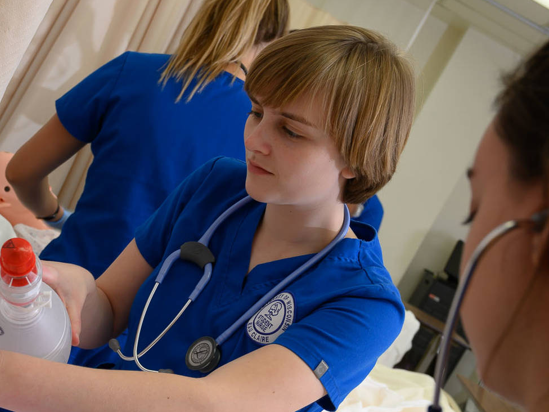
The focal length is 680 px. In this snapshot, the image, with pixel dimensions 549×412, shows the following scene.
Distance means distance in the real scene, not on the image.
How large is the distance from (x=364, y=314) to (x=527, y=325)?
446mm

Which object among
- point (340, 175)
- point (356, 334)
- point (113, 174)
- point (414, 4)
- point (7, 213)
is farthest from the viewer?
point (414, 4)

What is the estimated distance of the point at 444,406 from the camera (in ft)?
8.79

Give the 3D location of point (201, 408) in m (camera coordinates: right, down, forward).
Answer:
(-0.10, 0.27, 0.90)

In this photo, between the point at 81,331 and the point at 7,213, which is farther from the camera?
the point at 7,213

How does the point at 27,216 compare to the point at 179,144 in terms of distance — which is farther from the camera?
the point at 27,216

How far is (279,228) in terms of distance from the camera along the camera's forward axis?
1.25 metres

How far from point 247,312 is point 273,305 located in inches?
2.1

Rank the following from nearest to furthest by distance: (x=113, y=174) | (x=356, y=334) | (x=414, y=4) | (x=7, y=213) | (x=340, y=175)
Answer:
(x=356, y=334) < (x=340, y=175) < (x=113, y=174) < (x=7, y=213) < (x=414, y=4)

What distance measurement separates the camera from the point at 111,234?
164 cm

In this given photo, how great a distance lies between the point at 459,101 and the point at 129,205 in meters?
4.42

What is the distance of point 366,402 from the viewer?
2.44 meters

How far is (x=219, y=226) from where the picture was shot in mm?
1313

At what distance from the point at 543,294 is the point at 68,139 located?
1343 millimetres

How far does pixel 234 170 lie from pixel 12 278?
54cm

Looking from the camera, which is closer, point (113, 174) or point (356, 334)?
point (356, 334)

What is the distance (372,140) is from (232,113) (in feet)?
1.98

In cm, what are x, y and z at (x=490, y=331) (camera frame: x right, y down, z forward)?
(20, 11, 64)

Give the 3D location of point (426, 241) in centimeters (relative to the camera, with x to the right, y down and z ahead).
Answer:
(127, 30, 593)

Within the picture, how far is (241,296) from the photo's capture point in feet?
3.92

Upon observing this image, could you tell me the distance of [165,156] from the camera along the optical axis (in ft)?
5.31

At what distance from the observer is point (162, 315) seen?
122 centimetres

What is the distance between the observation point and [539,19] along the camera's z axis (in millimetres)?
4608
